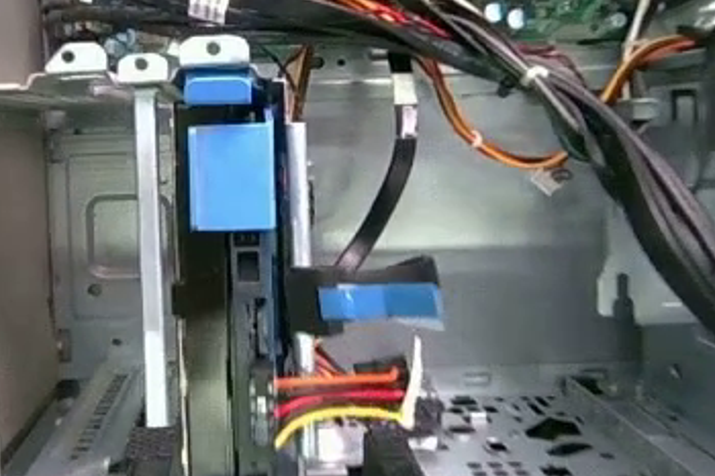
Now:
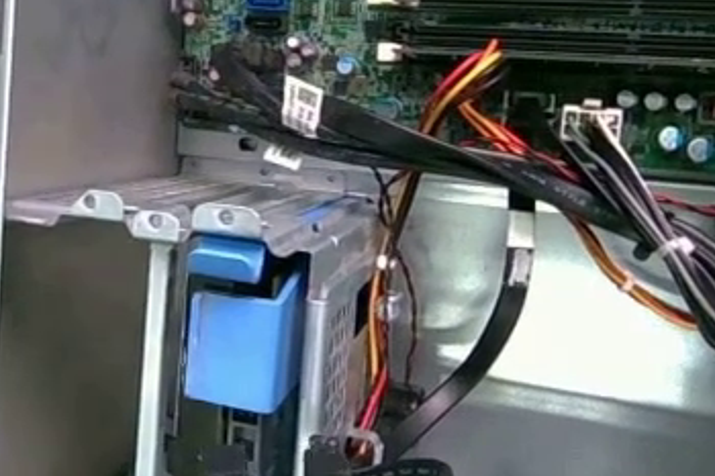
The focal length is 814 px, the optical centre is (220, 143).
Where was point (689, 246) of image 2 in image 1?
[544, 72]
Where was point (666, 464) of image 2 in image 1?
[518, 296]
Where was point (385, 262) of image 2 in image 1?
hidden
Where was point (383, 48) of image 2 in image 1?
out of view
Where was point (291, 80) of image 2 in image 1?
out of view
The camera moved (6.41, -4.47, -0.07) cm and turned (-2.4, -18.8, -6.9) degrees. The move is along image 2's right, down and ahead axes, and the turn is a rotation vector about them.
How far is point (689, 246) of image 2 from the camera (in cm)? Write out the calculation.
Match in image 1: (544, 72)
Lens distortion: small
Corrected for the turn = (544, 72) rotated by (2.4, 18.8, 6.9) degrees = (928, 85)
Parallax in x = 928 - 689 = 239 px
Pixels from centre = 928 - 220 = 708 px
Depth = (focal length * move right - pixels from centre * move ahead) / parallax = (814 * 6.41 - 708 * (-0.07)) / 239 = (5217.74 - (-49.56)) / 239 = 5267.3 / 239 = 22.0 cm
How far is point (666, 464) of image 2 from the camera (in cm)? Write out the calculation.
Match in image 1: (518, 296)
Lens distortion: small
Corrected for the turn = (518, 296) rotated by (2.4, 18.8, 6.9) degrees = (847, 347)
Parallax in x = 847 - 666 = 181 px
Pixels from centre = 847 - 220 = 627 px
Depth = (focal length * move right - pixels from centre * move ahead) / parallax = (814 * 6.41 - 627 * (-0.07)) / 181 = (5217.74 - (-43.89)) / 181 = 5261.63 / 181 = 29.1 cm
